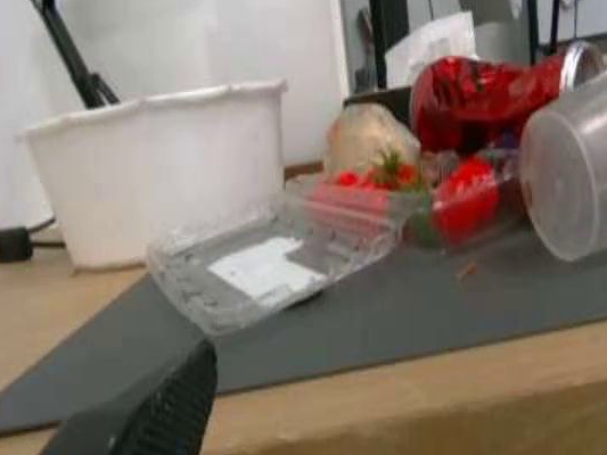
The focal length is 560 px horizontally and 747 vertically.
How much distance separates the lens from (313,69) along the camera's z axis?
75.7 centimetres

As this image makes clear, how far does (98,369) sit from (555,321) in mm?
193

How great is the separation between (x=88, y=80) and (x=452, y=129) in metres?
0.481

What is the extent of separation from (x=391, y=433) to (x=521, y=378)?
0.043 metres

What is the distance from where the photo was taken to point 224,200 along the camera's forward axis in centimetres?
45.6

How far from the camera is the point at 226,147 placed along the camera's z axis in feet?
1.477

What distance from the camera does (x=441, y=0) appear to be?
8.657ft

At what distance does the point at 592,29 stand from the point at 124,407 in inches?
108.57

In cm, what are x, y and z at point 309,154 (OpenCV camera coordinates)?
(1.2, -7.4, 77.9)

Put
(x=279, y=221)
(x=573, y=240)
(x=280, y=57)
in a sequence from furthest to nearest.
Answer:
(x=280, y=57) > (x=279, y=221) > (x=573, y=240)

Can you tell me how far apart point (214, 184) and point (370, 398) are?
29.6 centimetres

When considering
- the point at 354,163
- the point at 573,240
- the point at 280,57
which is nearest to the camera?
the point at 573,240

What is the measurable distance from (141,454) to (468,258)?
227 mm

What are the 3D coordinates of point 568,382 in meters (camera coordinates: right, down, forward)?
(0.079, 0.035, 0.155)

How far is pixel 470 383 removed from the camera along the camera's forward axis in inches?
6.64

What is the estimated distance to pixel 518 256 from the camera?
272 mm

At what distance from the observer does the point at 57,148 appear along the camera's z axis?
44.2 centimetres

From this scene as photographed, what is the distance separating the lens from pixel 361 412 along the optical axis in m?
0.169

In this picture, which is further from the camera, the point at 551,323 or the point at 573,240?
the point at 573,240

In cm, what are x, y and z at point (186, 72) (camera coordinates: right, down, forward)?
(-15.4, -15.7, 81.3)

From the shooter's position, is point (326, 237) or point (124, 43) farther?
point (124, 43)

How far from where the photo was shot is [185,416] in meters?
0.104

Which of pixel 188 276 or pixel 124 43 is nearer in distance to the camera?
pixel 188 276
